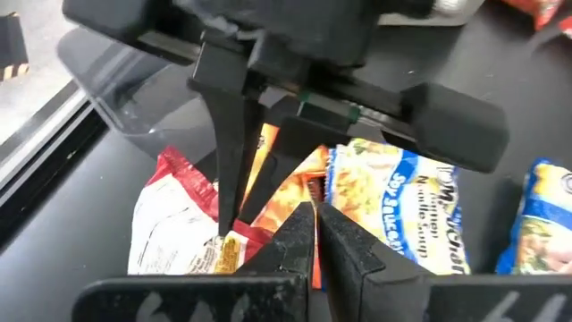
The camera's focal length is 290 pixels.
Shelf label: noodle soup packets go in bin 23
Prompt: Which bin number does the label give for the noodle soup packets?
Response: The label says they go in bin 23.

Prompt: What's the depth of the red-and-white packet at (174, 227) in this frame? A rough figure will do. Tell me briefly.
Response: Roughly 16 cm.

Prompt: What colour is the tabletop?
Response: Dark grey or black

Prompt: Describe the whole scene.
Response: Black robotic grippers are seen close up over a dark tabletop with several colourful food packets on it. A clear plastic container sits behind them on the left, and more packets are partly visible at the right and top edges.

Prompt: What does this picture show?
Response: It shows black gripper parts reaching over food packets on a table.

